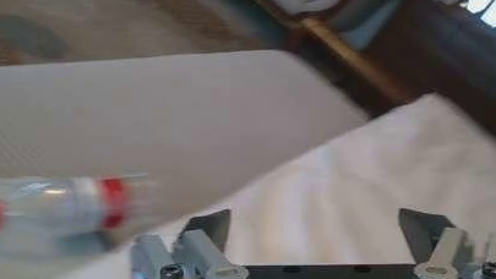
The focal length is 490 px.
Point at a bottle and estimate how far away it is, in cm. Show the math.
Position in the image: (64, 207)
Opposite edges: (62, 179), (65, 235)
Span in the image = √((65 − 62)² + (235 − 179)²) = 56 px
Real span ≈ 5.9 cm
Depth = focal length × real span / span in the image = 490 × 5.9 / 56 = 51.6 cm
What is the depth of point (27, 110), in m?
0.66
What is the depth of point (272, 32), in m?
3.44
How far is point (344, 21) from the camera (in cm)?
312.8
